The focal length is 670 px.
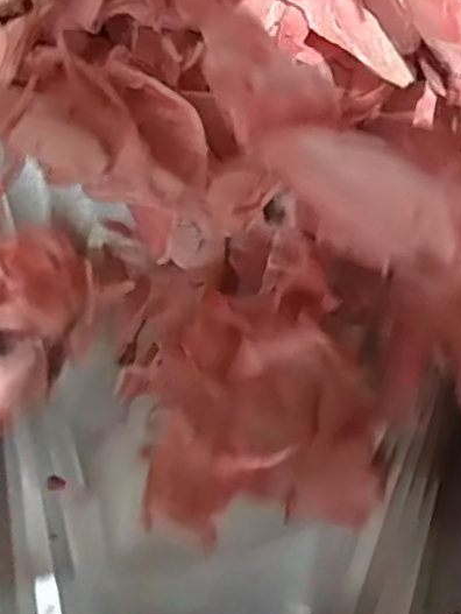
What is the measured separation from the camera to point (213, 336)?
76.1 centimetres

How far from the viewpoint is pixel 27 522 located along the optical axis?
983 mm

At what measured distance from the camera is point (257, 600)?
997 millimetres

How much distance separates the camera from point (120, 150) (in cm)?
58.0

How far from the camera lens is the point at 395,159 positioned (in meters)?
0.521

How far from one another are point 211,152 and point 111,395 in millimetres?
445

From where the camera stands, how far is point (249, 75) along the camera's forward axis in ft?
1.874

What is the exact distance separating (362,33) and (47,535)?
0.785 metres

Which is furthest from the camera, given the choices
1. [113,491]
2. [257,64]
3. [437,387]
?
[113,491]

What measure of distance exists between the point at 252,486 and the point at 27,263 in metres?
0.385

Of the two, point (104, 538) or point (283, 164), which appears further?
point (104, 538)

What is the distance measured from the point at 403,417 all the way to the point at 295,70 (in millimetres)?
466

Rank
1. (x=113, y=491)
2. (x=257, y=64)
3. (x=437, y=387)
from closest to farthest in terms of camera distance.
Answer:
1. (x=257, y=64)
2. (x=437, y=387)
3. (x=113, y=491)

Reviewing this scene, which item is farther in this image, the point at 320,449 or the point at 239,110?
the point at 320,449

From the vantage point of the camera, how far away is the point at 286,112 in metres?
0.580

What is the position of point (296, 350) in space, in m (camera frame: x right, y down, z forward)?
(0.065, 0.039, 0.675)

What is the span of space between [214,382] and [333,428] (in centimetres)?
15.2

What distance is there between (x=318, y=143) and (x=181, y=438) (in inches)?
15.91

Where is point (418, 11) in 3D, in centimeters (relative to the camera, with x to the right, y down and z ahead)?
(17.2, -26.8, 56.7)

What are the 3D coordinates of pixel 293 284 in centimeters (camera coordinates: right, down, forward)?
(7.2, -2.7, 75.9)

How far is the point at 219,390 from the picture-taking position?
0.720 m

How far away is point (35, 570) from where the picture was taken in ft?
3.236

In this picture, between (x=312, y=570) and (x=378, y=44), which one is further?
(x=312, y=570)
